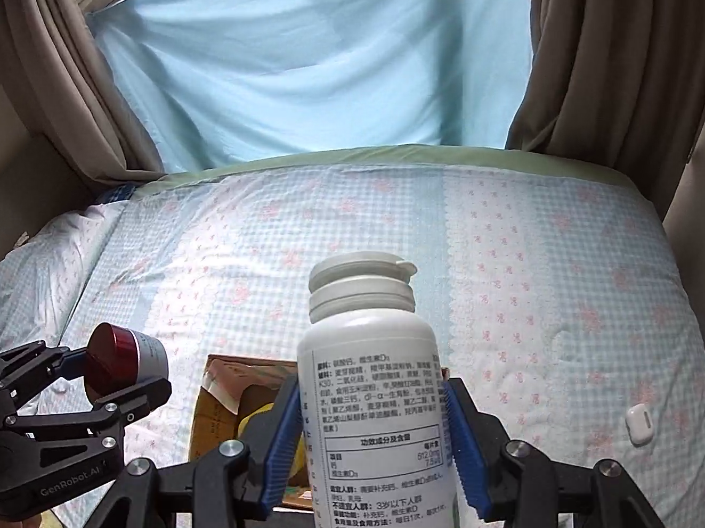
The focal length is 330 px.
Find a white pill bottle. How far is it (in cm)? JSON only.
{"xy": [377, 418], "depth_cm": 8.6}
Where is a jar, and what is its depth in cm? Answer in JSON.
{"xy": [124, 357], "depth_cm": 14.7}
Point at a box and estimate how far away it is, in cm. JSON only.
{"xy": [217, 397], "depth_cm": 40.4}
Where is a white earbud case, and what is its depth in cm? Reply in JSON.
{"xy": [640, 423], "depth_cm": 33.0}
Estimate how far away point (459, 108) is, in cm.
80.9
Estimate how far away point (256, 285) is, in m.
0.58
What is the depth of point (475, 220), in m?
0.58
